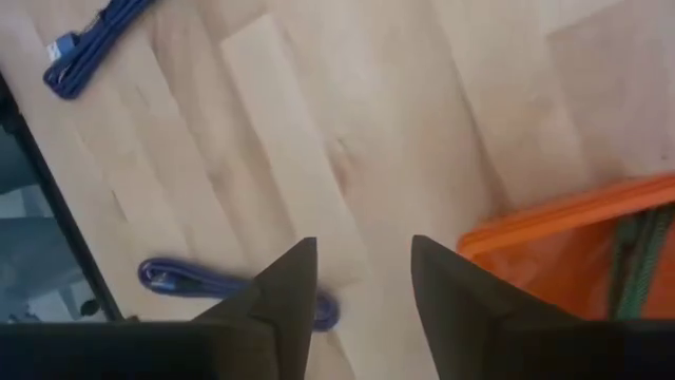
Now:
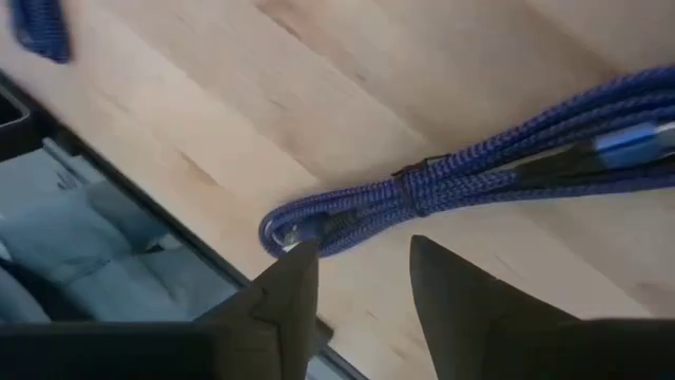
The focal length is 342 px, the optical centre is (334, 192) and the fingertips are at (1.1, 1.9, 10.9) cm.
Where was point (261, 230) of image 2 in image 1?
[140, 265]
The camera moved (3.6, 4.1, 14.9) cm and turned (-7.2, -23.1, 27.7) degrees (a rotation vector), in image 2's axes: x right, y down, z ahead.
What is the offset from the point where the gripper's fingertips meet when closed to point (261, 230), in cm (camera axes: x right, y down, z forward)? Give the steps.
Same point in image 1: (140, 265)
Lens distortion: small
Without the rotation = (140, 265) rotated by (7.2, 23.1, -27.7) degrees = (331, 257)
Disparity in x = 331 − 261 = 70 px
Pixels from centre = 331 − 334 = -3 px
Depth = (focal length × move right − pixels from centre × move ahead) / disparity = (342 × 3.6 − (-3) × 14.9) / 70 = (1231.2 − (-44.7)) / 70 = 1275.9 / 70 = 18.2 cm
Right of the camera = (x − centre x) × depth / focal length = (261 − 334) × 18.2 / 342 = -3.9 cm
Down from the camera = (y − centre y) × depth / focal length = (230 − 192) × 18.2 / 342 = 2.0 cm
Offset = (right, down, depth) − fingertips = (-3.9, 2.0, 18.2) − (1.1, 1.9, 10.9) = (-5.0, 0.1, 7.3) cm
Would closing now pinch that exact spot? no
